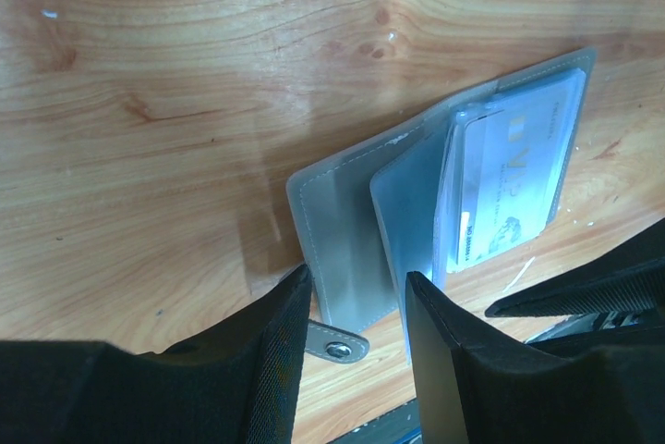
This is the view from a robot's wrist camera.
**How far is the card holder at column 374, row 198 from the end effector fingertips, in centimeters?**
3.0 centimeters

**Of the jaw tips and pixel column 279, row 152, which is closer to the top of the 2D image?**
pixel column 279, row 152

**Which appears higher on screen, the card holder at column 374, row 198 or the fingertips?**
the card holder at column 374, row 198

